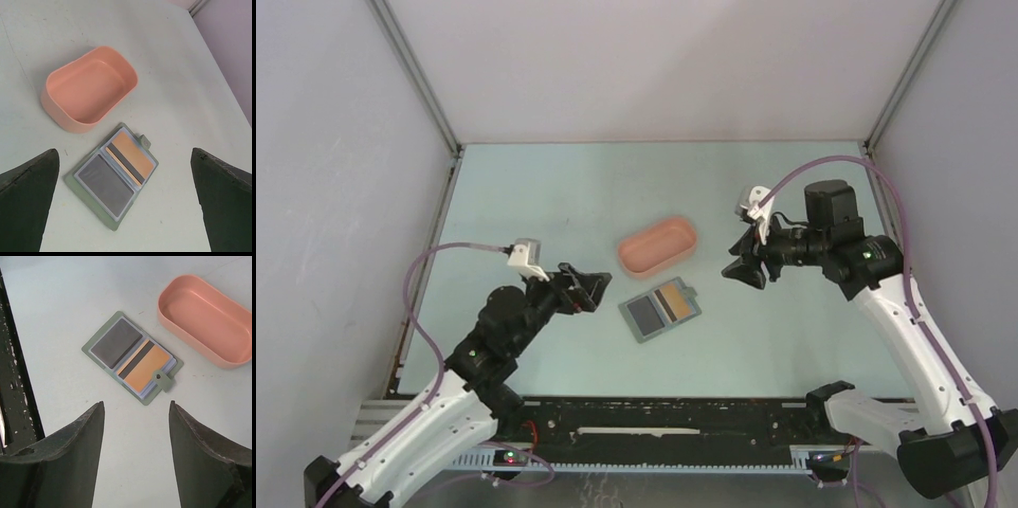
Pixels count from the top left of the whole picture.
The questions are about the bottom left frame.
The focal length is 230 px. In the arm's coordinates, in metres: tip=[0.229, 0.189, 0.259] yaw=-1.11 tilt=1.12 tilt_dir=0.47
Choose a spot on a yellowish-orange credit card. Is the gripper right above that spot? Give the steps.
Yellowish-orange credit card: at (148, 372)
Going straight down, the gripper lands at: (139, 424)
Gap right in the picture ≈ 0.018 m
Gap up in the picture ≈ 0.087 m
Picture right, in the arm's axes = (cos(yaw), sin(yaw)) = (cos(-1.11), sin(-1.11)) = (0.445, -0.896)
Picture up, in the arm's axes = (-sin(yaw), cos(yaw)) = (0.896, 0.445)
Move = gap right * picture right + gap up * picture up = 0.018 * (0.445, -0.896) + 0.087 * (0.896, 0.445) = (0.086, 0.023) m
Goal = tip + move = (0.229, 0.189) + (0.086, 0.023) = (0.315, 0.212) m
Length of the move = sqrt(0.086^2 + 0.023^2) = 0.089 m
Lined up (within 0.02 m)? 0.089 >= 0.02, so no
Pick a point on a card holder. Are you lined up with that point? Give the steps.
Card holder: at (98, 345)
Going straight down, the gripper lands at: (139, 424)
Gap right in the picture ≈ -0.075 m
Gap up in the picture ≈ 0.141 m
Picture right, in the arm's axes = (cos(yaw), sin(yaw)) = (cos(-1.11), sin(-1.11)) = (0.445, -0.896)
Picture up, in the arm's axes = (-sin(yaw), cos(yaw)) = (0.896, 0.445)
Move = gap right * picture right + gap up * picture up = -0.075 * (0.445, -0.896) + 0.141 * (0.896, 0.445) = (0.093, 0.130) m
Goal = tip + move = (0.229, 0.189) + (0.093, 0.130) = (0.322, 0.319) m
Length of the move = sqrt(0.093^2 + 0.130^2) = 0.160 m
Lined up (within 0.02 m)? 0.160 >= 0.02, so no
